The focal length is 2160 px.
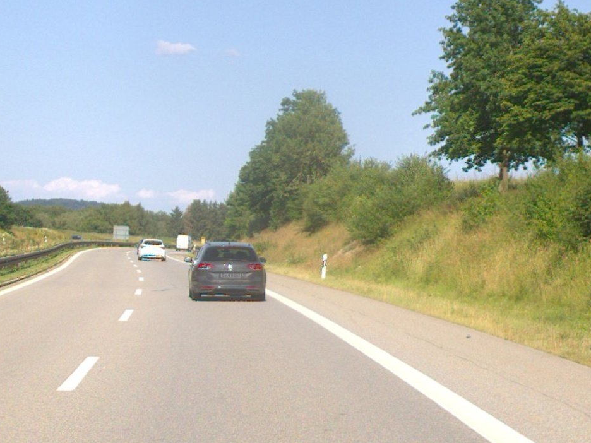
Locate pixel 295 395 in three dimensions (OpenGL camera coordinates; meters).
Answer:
(0.00, -1.60, -19.96)

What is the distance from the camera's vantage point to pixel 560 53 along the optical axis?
79.1 metres

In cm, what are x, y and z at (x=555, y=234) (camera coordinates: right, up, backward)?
(764, -38, -6357)

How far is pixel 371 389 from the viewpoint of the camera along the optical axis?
69.0ft

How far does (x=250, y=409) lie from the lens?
1880cm

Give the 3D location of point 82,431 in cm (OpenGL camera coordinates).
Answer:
(-164, -160, -1658)

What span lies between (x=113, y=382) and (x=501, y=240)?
4877cm

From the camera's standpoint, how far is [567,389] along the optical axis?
69.0 ft

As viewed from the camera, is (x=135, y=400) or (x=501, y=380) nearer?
(x=135, y=400)

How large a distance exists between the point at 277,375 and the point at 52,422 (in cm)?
617

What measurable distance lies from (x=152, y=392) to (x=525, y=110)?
60.7 metres

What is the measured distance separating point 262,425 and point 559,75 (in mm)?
64300

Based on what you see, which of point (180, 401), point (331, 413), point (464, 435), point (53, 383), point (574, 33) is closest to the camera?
point (464, 435)

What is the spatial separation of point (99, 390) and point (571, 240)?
4017 cm

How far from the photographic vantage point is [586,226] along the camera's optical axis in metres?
55.2

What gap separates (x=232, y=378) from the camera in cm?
2279

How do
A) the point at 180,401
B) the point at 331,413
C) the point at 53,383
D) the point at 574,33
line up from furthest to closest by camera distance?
1. the point at 574,33
2. the point at 53,383
3. the point at 180,401
4. the point at 331,413

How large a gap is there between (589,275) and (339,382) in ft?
104

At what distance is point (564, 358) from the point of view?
86.2ft

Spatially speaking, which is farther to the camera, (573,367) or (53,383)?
(573,367)

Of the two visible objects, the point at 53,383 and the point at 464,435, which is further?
the point at 53,383

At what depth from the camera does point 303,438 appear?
1613 centimetres

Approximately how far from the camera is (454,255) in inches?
3049
